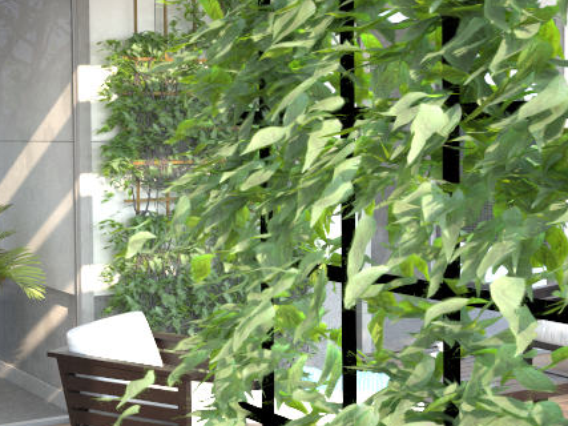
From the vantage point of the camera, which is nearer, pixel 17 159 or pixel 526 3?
pixel 526 3

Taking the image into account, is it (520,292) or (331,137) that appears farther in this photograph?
(331,137)

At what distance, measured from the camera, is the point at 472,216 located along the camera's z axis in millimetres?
1259

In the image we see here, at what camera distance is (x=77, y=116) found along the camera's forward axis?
7.03 m

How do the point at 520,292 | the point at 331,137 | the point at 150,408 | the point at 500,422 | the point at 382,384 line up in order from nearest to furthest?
1. the point at 520,292
2. the point at 500,422
3. the point at 331,137
4. the point at 382,384
5. the point at 150,408

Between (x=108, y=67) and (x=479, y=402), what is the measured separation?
5950 millimetres

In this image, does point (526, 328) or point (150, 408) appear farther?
point (150, 408)

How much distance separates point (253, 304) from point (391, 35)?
382mm

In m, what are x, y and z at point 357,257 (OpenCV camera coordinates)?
(0.08, 0.05, 1.29)

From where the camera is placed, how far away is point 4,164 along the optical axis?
6.84 m

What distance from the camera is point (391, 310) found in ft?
4.47

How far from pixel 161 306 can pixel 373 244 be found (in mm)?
1784

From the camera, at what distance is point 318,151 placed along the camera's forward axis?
4.59 ft

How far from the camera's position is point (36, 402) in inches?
277

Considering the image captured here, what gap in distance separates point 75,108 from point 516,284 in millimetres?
6217

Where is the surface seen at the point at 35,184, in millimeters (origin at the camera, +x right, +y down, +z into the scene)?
(-1469, -170, 6949)

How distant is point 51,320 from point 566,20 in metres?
6.20

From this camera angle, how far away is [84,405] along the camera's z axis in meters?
5.85

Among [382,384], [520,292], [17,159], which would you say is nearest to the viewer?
[520,292]

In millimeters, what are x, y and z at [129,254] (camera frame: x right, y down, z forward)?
(-208, 56, 1587)

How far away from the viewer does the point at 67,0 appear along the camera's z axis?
6992 millimetres

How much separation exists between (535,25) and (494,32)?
0.24 ft

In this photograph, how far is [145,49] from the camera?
694cm
